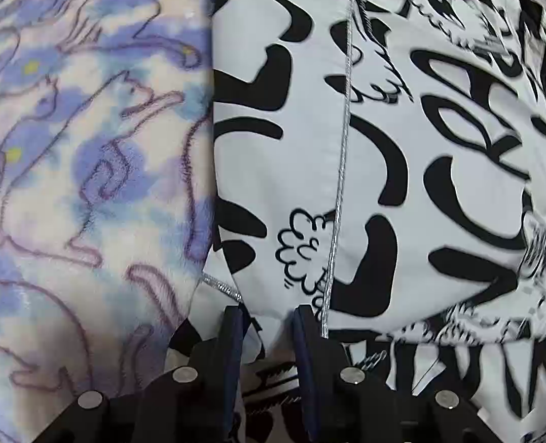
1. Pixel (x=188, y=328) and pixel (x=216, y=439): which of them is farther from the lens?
Pixel (x=188, y=328)
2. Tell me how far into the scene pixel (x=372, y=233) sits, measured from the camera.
~0.14 metres
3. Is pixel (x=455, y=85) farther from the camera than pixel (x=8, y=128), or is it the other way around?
Pixel (x=455, y=85)
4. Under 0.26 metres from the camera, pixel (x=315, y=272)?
Yes
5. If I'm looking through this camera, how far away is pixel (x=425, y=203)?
~0.15 metres
